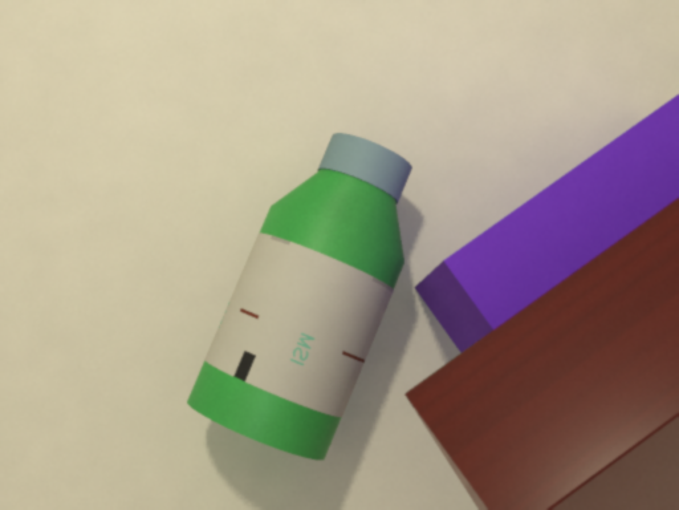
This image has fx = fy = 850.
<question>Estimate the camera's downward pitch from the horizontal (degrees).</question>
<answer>about 84 degrees</answer>
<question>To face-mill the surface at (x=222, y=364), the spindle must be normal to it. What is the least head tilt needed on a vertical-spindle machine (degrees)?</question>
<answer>about 43 degrees</answer>
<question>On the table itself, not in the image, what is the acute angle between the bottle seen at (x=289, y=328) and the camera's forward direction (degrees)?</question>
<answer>about 27 degrees</answer>
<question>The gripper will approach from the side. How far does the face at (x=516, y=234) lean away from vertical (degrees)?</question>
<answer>about 90 degrees</answer>
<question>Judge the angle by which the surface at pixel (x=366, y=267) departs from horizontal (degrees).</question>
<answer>about 34 degrees</answer>
